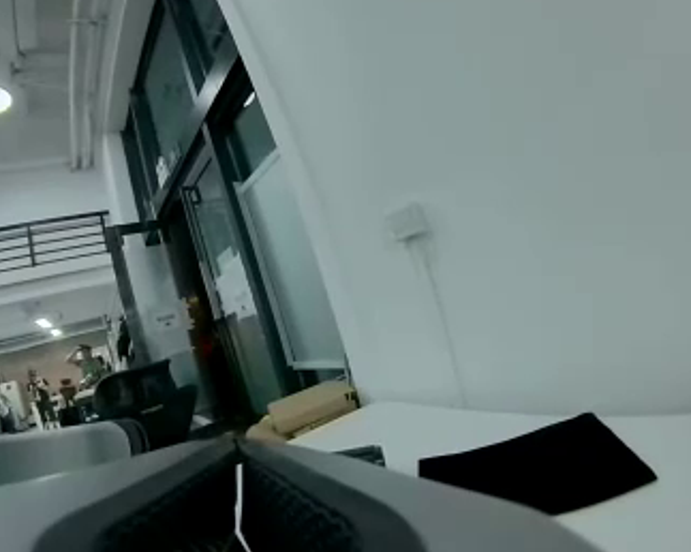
How much more distant than the surface at (142, 403) is the surface at (69, 138)? Reply in plain English.
Answer: Around 2.9 m, I think.
Depth reading at the surface at (56, 99)? Reply in plain English.
Answer: Maybe 3.3 m.
Is the surface at (285, 313) or is the surface at (501, 264) the farther one from the camera? Reply in plain English.
Answer: The surface at (285, 313) is further.
Which one is less deep in the scene, the surface at (478, 110) or the surface at (99, 159)? Reply in plain English.
Answer: The surface at (478, 110), by the look of it.
Could you work out the distance between the surface at (69, 138) and the surface at (56, 99)? Reply in plain English.
Answer: Approximately 0.7 m.
Tell me how far it is between the surface at (501, 264) and the surface at (285, 313). Reply in plain English.
Answer: I get 1.6 m.
